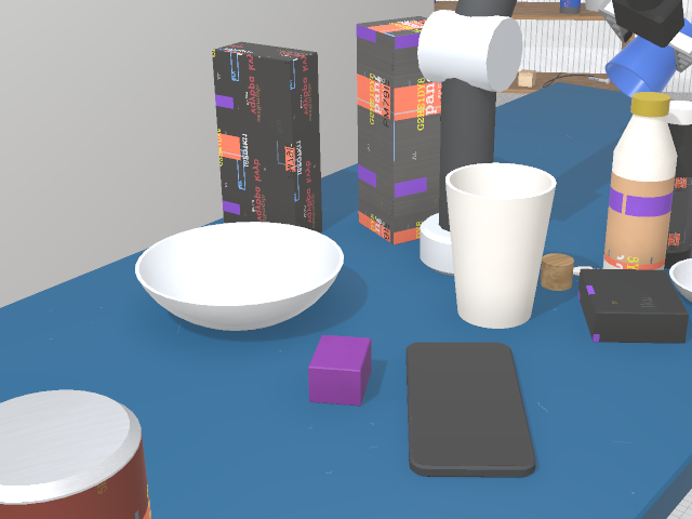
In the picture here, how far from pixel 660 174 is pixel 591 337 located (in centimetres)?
15.1

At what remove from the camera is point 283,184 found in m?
0.945

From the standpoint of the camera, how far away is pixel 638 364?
74.9cm

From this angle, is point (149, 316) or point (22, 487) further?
point (149, 316)

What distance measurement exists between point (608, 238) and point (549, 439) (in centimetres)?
26.7

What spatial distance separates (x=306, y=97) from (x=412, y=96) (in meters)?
0.095

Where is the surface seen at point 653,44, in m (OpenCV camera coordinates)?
(0.347, -0.242, 1.157)

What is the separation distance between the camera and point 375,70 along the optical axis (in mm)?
922

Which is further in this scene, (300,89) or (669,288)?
(300,89)

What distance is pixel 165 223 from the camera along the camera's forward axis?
1.295 metres

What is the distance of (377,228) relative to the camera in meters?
0.981

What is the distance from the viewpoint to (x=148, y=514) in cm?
41.1

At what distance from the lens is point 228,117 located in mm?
956

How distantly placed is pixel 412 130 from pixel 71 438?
589 millimetres

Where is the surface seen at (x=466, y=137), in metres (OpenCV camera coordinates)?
(0.101, -0.102, 0.857)

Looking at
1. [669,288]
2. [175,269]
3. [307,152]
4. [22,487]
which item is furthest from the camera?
[307,152]

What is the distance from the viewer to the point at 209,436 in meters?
0.672

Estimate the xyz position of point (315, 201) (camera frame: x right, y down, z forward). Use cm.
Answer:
(-2.9, -5.5, 97.2)

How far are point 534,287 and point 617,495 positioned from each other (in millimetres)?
230

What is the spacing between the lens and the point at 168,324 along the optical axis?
81.9cm

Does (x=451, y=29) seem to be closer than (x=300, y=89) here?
Yes

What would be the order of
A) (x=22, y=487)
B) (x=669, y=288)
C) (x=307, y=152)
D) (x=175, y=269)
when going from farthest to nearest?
(x=307, y=152)
(x=175, y=269)
(x=669, y=288)
(x=22, y=487)

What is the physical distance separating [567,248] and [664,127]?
6.44 inches
